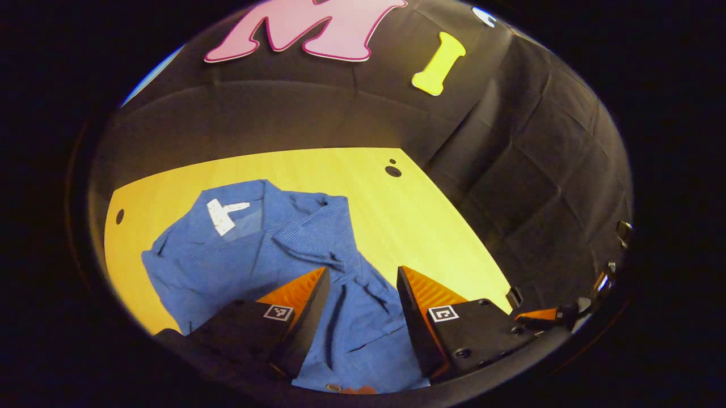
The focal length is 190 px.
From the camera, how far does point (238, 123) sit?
29.6 centimetres

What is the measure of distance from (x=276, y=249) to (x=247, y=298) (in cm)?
10.7

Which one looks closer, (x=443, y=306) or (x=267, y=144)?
(x=443, y=306)

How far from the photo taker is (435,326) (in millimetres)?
60

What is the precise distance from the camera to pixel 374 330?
0.211m

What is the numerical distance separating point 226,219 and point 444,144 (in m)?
0.889

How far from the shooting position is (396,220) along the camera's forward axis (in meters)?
0.404

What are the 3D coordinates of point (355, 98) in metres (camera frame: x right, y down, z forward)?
(-0.019, -0.324, 0.389)

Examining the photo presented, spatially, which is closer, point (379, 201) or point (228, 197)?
point (228, 197)

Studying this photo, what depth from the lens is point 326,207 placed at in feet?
1.121

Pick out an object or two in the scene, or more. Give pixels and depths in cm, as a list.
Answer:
- sleeve (309, 240): 28.4 cm

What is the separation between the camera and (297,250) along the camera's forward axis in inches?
10.84

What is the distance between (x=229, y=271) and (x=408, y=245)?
338 millimetres

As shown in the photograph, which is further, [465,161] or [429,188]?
[465,161]

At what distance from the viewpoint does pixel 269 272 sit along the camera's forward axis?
0.776ft

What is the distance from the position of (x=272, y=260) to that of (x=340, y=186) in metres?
0.253

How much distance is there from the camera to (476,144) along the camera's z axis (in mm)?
660

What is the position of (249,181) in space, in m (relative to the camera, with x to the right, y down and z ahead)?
(-0.252, -0.069, 0.343)
